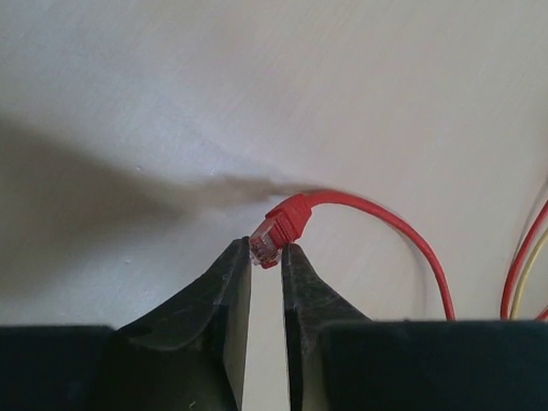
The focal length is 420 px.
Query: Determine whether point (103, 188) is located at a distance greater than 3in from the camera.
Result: yes
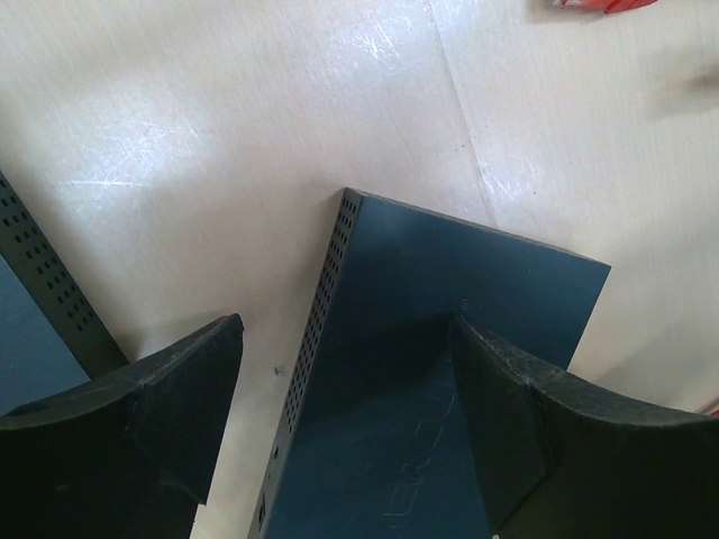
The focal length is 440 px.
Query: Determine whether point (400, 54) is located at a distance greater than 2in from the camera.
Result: yes
